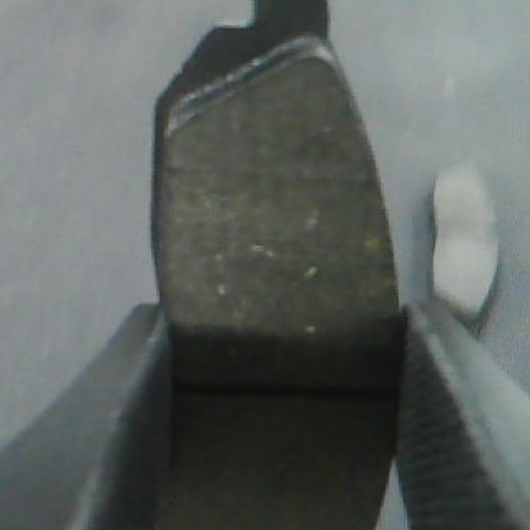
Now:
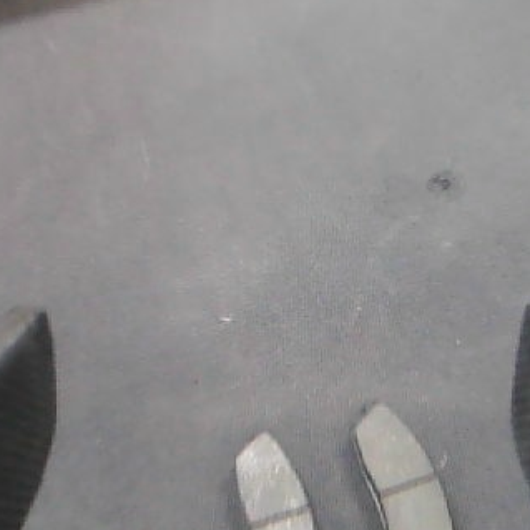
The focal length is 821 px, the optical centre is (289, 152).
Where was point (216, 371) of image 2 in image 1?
[429, 120]
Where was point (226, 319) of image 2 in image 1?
[449, 88]
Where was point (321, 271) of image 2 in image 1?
out of view
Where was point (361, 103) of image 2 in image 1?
out of view
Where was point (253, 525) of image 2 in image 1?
[439, 225]
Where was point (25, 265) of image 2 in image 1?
hidden
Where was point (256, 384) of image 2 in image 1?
[465, 139]
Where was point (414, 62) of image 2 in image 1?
out of view
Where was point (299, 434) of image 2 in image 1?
[498, 186]
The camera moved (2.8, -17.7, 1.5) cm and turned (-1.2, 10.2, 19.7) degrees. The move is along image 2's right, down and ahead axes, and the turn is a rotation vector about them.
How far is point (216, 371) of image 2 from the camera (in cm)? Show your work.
Same point in image 1: (429, 120)
Lens distortion: small
Corrected for the turn = (429, 120) rotated by (1.2, -10.2, -19.7) degrees = (263, 83)
Disparity in y = 83 − 371 = -288 px
Pixels from centre = 83 − 152 = -69 px
Depth = (focal length × move down − pixels from centre × move ahead) ÷ disparity = (821 × (-17.7) − (-69) × 1.5) ÷ (-288) = (-14531.7 − (-103.5)) ÷ (-288) = -14428.2 ÷ (-288) = 50.1 cm
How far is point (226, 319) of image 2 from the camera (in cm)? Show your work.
Same point in image 1: (449, 88)
Lens distortion: small
Corrected for the turn = (449, 88) rotated by (1.2, -10.2, -19.7) degrees = (271, 47)
Disparity in y = 47 − 319 = -272 px
Pixels from centre = 47 − 152 = -105 px
Depth = (focal length × move down − pixels from centre × move ahead) ÷ disparity = (821 × (-17.7) − (-105) × 1.5) ÷ (-272) = (-14531.7 − (-157.5)) ÷ (-272) = -14374.2 ÷ (-272) = 52.8 cm
